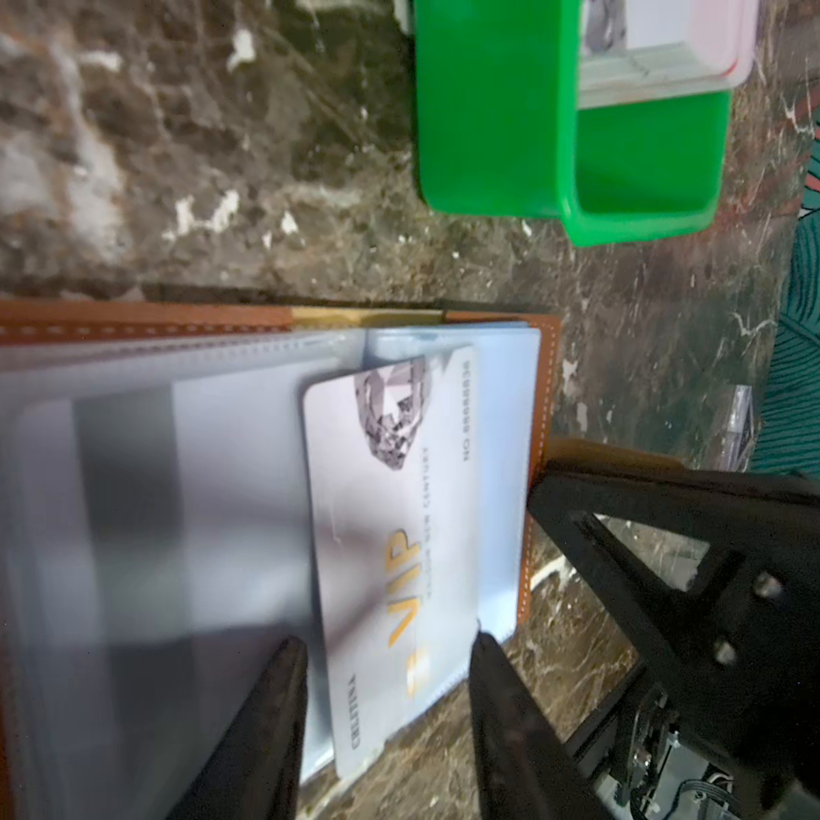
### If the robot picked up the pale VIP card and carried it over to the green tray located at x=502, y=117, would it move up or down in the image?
up

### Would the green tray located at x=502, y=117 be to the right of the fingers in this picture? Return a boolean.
true

